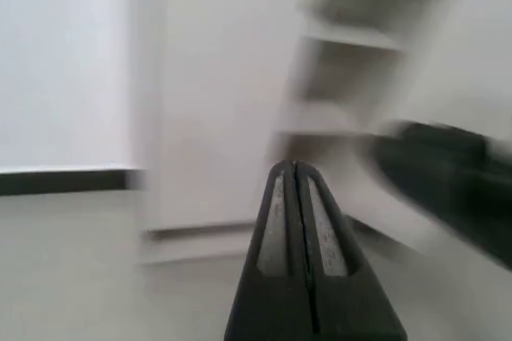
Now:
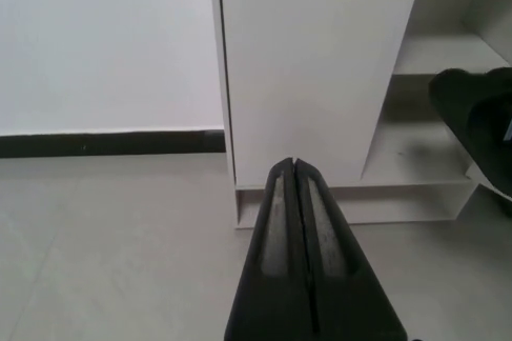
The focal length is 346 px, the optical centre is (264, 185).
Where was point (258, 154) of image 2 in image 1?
[173, 204]
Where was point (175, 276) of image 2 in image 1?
[93, 320]
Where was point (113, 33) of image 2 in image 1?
[7, 84]
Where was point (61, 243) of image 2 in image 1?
out of view
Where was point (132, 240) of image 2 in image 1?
[41, 291]
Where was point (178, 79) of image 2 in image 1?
[80, 127]
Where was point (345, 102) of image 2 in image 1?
[246, 161]
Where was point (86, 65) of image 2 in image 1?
out of view
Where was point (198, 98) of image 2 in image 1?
[101, 143]
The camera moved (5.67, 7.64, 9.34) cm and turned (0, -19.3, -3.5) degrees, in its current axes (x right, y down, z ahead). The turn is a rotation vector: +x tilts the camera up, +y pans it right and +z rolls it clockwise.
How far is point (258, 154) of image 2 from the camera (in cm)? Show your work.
In image 1: (173, 204)
Lens distortion: small
Corrected for the turn = (173, 204) rotated by (0, 19.3, 3.5) degrees = (291, 202)
Shift in y = 202 - 154 = 48 px
Pixels from centre = 202 - 185 = 17 px
Depth = (focal length * move down - pixels from centre * move ahead) / shift = (346 * 7.64 - 17 * 9.34) / 48 = (2643.44 - 158.78) / 48 = 2484.66 / 48 = 51.8 cm
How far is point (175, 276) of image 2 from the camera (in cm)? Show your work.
In image 1: (93, 320)
Lens distortion: small
Corrected for the turn = (93, 320) rotated by (0, 19.3, 3.5) degrees = (215, 300)
Shift in x = 215 - 175 = 40 px
Pixels from centre = 215 - 264 = -49 px
Depth = (focal length * move right - pixels from centre * move ahead) / shift = (346 * 5.67 - (-49) * 9.34) / 40 = (1961.82 - (-457.66)) / 40 = 2419.48 / 40 = 60.5 cm
